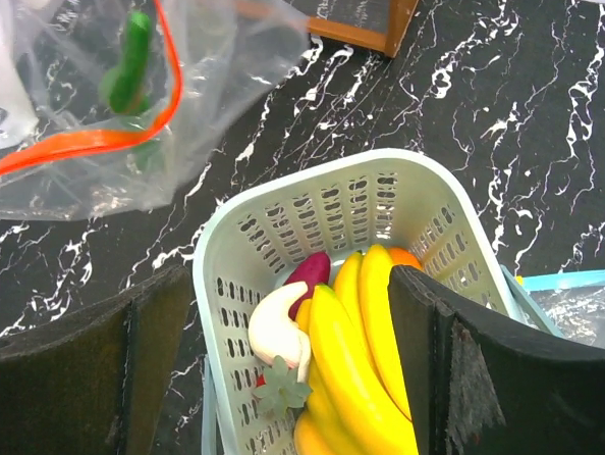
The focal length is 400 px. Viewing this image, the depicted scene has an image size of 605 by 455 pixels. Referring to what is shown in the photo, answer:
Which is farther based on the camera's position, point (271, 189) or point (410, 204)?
point (410, 204)

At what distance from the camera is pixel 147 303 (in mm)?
110

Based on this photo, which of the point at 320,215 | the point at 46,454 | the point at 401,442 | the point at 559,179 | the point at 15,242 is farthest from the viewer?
the point at 15,242

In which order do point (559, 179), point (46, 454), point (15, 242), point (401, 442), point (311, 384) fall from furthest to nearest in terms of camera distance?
point (15, 242), point (559, 179), point (311, 384), point (401, 442), point (46, 454)

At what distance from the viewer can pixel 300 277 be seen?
0.38 m

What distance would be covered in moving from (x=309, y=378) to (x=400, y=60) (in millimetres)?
397

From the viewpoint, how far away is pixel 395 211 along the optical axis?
0.34m

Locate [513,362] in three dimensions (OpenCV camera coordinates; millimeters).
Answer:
(35, 22, 65)

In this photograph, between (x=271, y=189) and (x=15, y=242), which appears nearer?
(x=271, y=189)

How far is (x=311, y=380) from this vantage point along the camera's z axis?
303 mm

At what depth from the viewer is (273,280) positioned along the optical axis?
0.41 m

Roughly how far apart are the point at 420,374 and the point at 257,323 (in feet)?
0.69

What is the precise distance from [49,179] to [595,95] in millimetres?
664

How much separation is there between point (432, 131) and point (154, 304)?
0.42 metres

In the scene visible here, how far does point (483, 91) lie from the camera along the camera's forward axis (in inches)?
18.59

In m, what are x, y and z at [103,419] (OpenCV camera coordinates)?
(-0.043, 0.041, 0.086)

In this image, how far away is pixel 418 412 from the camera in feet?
0.38

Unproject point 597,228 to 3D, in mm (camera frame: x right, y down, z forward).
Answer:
(309, 1, 408)

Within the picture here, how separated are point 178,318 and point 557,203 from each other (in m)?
0.43

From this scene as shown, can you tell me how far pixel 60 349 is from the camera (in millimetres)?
72

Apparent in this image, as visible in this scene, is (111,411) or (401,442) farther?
(401,442)

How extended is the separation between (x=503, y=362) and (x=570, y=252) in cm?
41.5

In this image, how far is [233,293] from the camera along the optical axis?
0.32 metres
